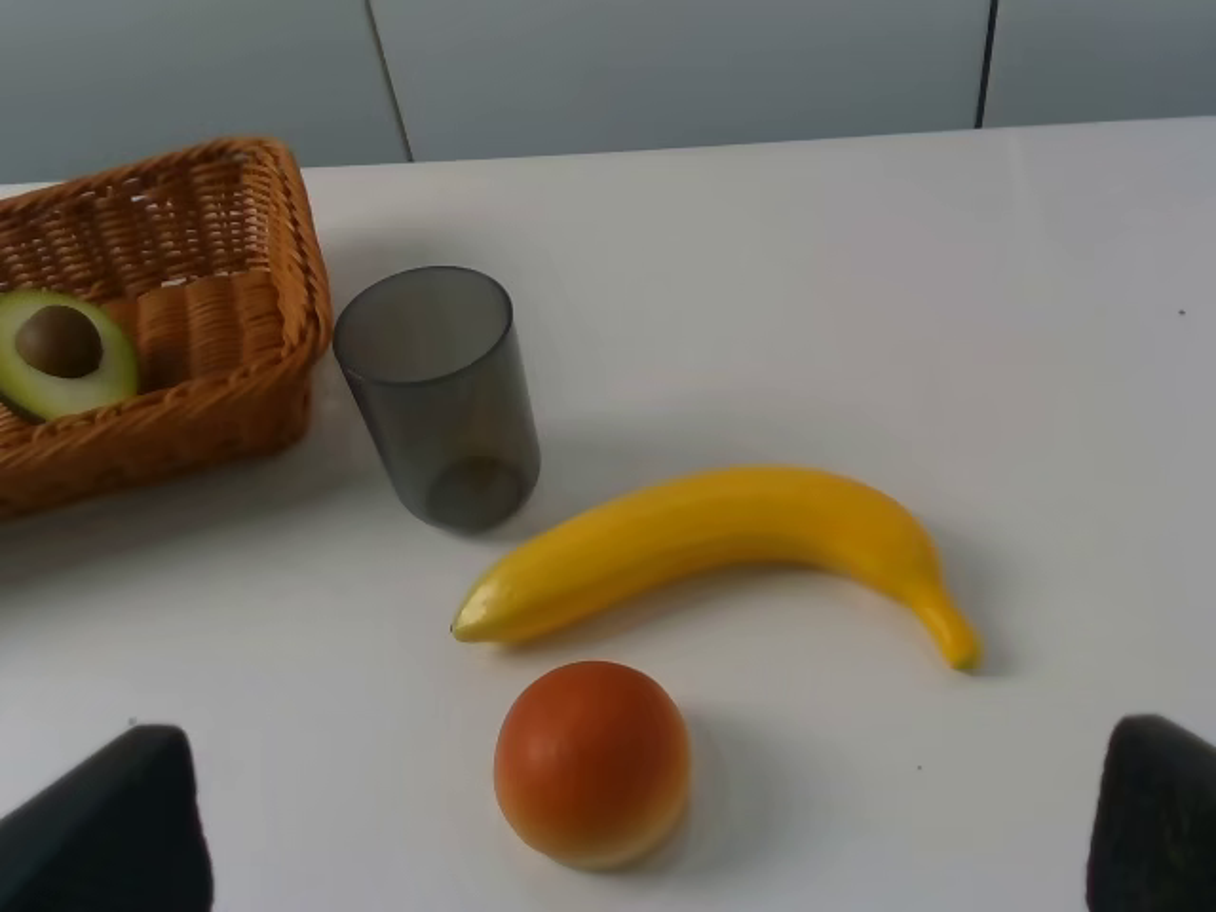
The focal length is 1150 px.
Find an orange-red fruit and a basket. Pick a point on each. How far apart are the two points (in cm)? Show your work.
Orange-red fruit: pixel (593, 764), depth ≈ 36.0 cm
Basket: pixel (192, 242), depth ≈ 61.3 cm
Offset across the image ≈ 30.0 cm
Depth offset = 61.3 - 36.0 = 25.3 cm
Total distance = sqrt(offset across the image^2 + depth offset^2) = sqrt(30.0^2 + 25.3^2) = 39.2 cm
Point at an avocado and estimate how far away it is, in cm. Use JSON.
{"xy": [69, 361], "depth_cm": 53.0}
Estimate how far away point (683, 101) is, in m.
0.720
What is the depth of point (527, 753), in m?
0.367
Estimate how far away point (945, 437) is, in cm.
50.6
